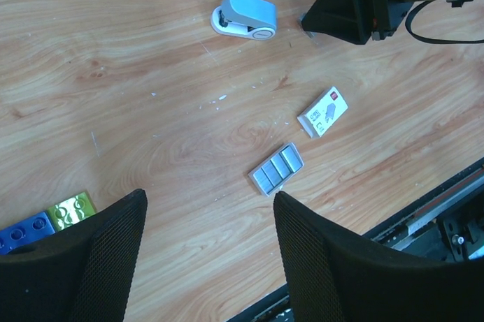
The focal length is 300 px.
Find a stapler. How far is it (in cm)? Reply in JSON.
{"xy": [245, 17], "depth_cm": 28.4}
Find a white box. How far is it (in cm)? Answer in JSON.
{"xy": [319, 116], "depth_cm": 32.9}
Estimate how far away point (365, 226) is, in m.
0.366
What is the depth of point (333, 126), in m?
0.356
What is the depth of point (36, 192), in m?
0.254
